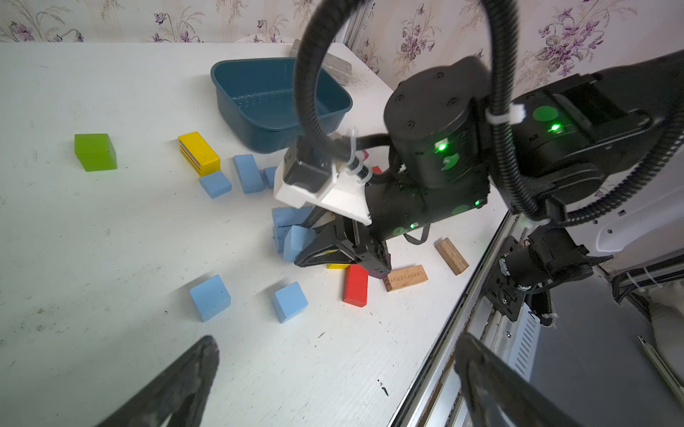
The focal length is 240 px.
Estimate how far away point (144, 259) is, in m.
0.269
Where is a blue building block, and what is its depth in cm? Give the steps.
Pixel: (210, 294)
Edge pixels: (202, 283), (218, 312)
Span in the image = sqrt((218 - 202)^2 + (312 - 283)^2) = 33 px
Real span ≈ 3.4 cm
Distance = focal length * real span / span in the image = 240 * 3.4 / 33 = 24.7 cm
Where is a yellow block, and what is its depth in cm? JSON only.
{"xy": [205, 162], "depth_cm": 33.0}
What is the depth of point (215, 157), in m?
0.339
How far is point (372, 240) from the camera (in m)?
0.232
